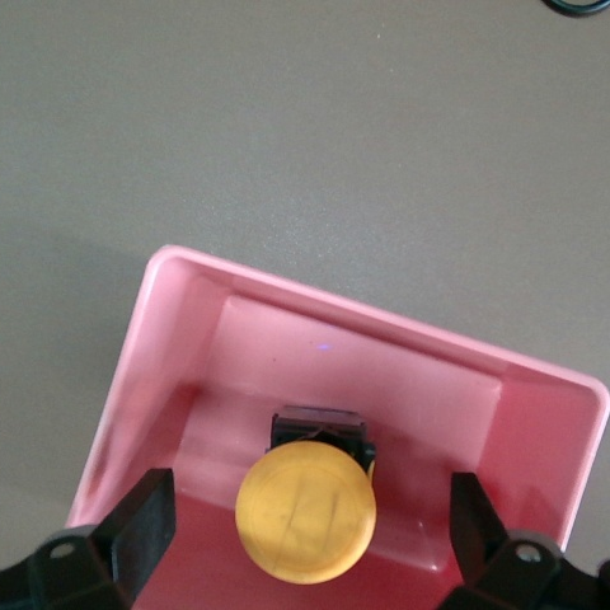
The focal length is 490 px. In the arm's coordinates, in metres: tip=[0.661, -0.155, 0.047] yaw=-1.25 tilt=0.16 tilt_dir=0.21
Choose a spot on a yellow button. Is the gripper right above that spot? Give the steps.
Yellow button: at (305, 501)
Going straight down, the gripper lands at: (317, 485)
Gap right in the image ~ -0.002 m
Gap up in the image ~ 0.006 m, ignoring height (the point only appears below the landing spot because of the viewpoint)
Image right, in the arm's axes = (cos(yaw), sin(yaw)) = (cos(-1.25), sin(-1.25)) = (0.315, -0.949)
Image up, in the arm's axes = (-sin(yaw), cos(yaw)) = (0.949, 0.315)
Move = gap right * image right + gap up * image up = -0.002 * (0.315, -0.949) + 0.006 * (0.949, 0.315) = (0.005, 0.004) m
Goal = tip + move = (0.661, -0.155) + (0.005, 0.004) = (0.666, -0.151) m
Length of the move = sqrt(0.005**2 + 0.004**2) = 0.006 m
Lined up (within 0.02 m)? 0.006 < 0.02, so yes
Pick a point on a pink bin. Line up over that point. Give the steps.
Pink bin: at (229, 342)
Going straight down, the gripper lands at: (317, 485)
Gap right in the image ~ -0.040 m
Gap up in the image ~ 0.047 m
Image right, in the arm's axes = (cos(yaw), sin(yaw)) = (cos(-1.25), sin(-1.25)) = (0.315, -0.949)
Image up, in the arm's axes = (-sin(yaw), cos(yaw)) = (0.949, 0.315)
Move = gap right * image right + gap up * image up = -0.040 * (0.315, -0.949) + 0.047 * (0.949, 0.315) = (0.032, 0.053) m
Goal = tip + move = (0.661, -0.155) + (0.032, 0.053) = (0.693, -0.102) m
Length of the move = sqrt(0.032**2 + 0.053**2) = 0.062 m
Lined up before the move (within 0.02 m)? 0.062 >= 0.02, so no
